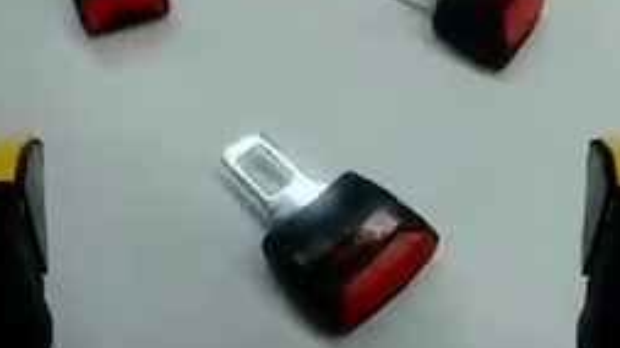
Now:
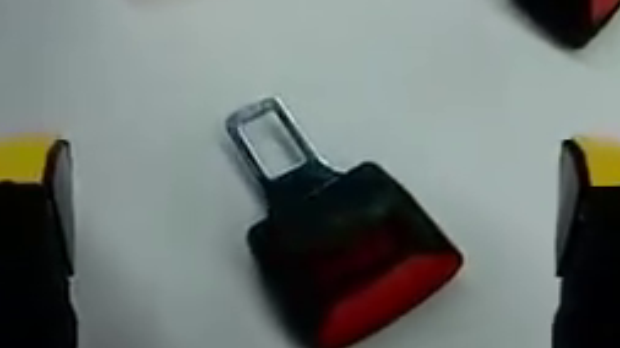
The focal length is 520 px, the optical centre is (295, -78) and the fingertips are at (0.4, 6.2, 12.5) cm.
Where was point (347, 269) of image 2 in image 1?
[349, 258]
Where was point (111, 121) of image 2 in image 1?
[109, 168]
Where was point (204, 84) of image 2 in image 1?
[189, 130]
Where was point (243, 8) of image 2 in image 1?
[213, 65]
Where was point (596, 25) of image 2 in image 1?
[511, 52]
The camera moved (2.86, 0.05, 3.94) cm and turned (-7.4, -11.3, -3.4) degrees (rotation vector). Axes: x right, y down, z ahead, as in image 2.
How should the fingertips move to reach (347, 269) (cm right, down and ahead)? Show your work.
In image 1: (349, 258)
Lens distortion: large, but it has little effect on this depth
Corrected for the turn = (349, 258) rotated by (7.4, 11.3, 3.4) degrees = (431, 185)
Parallax in x = 431 − 347 = 84 px
Pixels from centre = 431 − 295 = 136 px
Depth = (focal length × move right − pixels from centre × move ahead) ÷ parallax = (520 × 2.86 − 136 × 3.94) ÷ 84 = (1487.2 − 535.84) ÷ 84 = 951.36 ÷ 84 = 11.3 cm
Right of the camera ≈ 1.4 cm
Down from the camera ≈ 9.0 cm
From the fingertips = (right, down, depth) − fingertips = (1.4, 9.0, 11.3) − (0.4, 6.2, 12.5) = (1.0, 2.8, -1.2) cm
Would the fingertips close on that exact spot? no
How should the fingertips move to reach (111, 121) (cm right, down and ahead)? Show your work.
In image 1: (109, 168)
Lens distortion: large, but it has little effect on this depth
Corrected for the turn = (109, 168) rotated by (7.4, 11.3, 3.4) degrees = (214, 73)
Parallax in x = 214 − 111 = 103 px
Pixels from centre = 214 − 295 = -81 px
Depth = (focal length × move right − pixels from centre × move ahead) ÷ parallax = (520 × 2.86 − (-81) × 3.94) ÷ 103 = (1487.2 − (-319.14)) ÷ 103 = 1806.34 ÷ 103 = 17.5 cm
Right of the camera ≈ -6.9 cm
Down from the camera ≈ 7.5 cm
From the fingertips = (right, down, depth) − fingertips = (-6.9, 7.5, 17.5) − (0.4, 6.2, 12.5) = (-7.3, 1.3, 5.0) cm
Would the fingertips close on that exact spot? no
